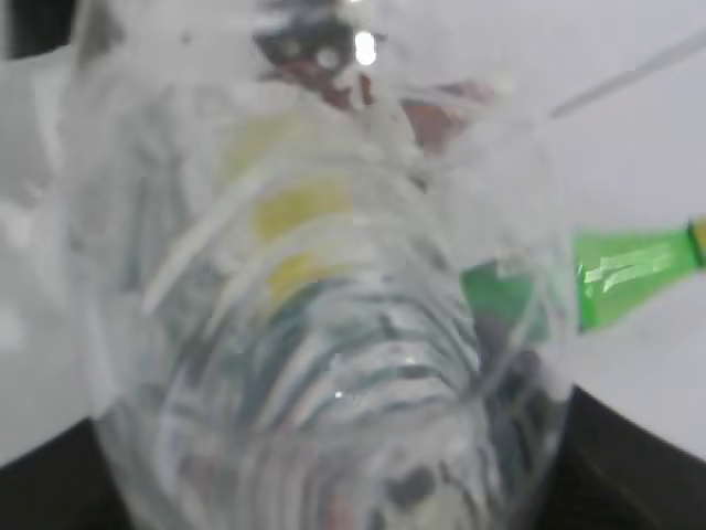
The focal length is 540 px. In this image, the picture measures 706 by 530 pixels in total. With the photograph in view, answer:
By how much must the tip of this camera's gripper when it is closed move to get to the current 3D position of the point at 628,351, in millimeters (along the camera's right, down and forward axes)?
(175, 43, 227)

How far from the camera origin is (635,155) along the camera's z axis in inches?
13.21

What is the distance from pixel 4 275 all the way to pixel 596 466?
254 millimetres

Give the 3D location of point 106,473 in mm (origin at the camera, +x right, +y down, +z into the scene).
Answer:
(-30, 28, 66)

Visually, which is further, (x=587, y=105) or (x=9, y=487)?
(x=587, y=105)

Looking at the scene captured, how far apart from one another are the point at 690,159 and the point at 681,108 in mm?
33

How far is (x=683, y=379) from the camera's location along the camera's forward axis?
0.345 m

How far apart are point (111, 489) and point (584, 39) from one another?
1.202ft

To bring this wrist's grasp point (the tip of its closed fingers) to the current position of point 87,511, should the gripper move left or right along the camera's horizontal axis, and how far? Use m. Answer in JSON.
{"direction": "left", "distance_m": 0.027}

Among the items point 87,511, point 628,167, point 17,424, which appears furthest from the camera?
point 628,167

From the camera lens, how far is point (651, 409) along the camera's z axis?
34.4 cm

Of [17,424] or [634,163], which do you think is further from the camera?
[634,163]

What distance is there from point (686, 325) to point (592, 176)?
11.6 centimetres

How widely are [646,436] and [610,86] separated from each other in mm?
319

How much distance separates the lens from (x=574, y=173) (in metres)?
0.335

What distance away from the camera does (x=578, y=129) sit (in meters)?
0.339

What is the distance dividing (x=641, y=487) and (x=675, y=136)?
335 mm

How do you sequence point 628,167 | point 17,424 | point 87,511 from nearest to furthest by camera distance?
point 87,511
point 17,424
point 628,167

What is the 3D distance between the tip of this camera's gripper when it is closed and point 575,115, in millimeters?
280

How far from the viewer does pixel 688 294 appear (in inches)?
13.86

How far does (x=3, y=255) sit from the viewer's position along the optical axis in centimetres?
24.4

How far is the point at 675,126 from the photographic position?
338mm

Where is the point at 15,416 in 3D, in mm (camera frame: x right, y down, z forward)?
(-141, 71, 226)

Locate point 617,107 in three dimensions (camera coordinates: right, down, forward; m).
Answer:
(0.163, -0.085, 0.340)

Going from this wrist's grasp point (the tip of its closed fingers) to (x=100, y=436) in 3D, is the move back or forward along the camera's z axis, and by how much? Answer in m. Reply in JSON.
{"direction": "back", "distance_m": 0.045}

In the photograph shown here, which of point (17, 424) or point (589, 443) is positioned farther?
point (17, 424)

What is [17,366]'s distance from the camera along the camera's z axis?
233 millimetres
